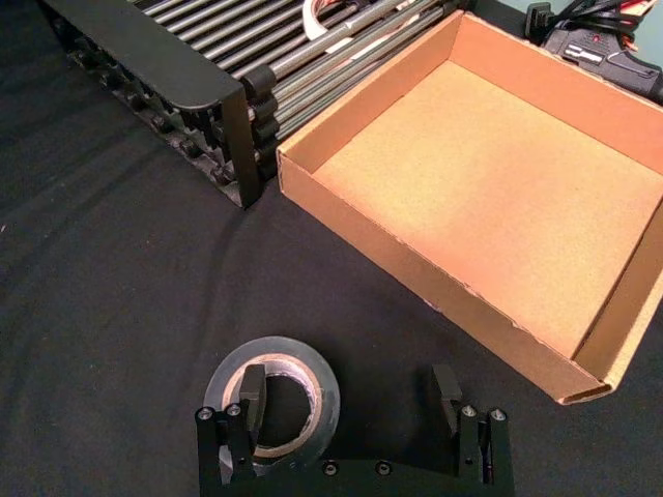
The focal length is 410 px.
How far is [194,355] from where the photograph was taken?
0.21 m

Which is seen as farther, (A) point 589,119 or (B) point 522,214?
(A) point 589,119

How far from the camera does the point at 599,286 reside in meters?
0.24

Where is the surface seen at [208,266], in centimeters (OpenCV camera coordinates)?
(-7.3, 0.7, 23.6)

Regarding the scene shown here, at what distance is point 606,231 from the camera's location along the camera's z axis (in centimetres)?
25.8

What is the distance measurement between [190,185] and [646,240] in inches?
11.33

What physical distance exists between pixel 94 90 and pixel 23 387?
0.22 meters

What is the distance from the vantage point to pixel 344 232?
0.791ft

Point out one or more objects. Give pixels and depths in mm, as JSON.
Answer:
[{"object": "silver tape", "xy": [322, 384], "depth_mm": 192}]

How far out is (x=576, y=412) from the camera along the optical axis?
203 millimetres

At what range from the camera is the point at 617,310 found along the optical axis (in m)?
0.21

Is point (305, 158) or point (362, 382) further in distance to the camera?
point (305, 158)

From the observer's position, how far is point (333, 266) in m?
0.24

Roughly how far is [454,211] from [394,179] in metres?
0.04

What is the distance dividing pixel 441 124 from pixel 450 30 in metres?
0.08

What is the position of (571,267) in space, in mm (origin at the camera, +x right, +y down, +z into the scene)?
(143, 8, 244)

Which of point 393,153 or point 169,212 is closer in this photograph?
point 169,212

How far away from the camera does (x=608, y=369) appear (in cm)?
18.0
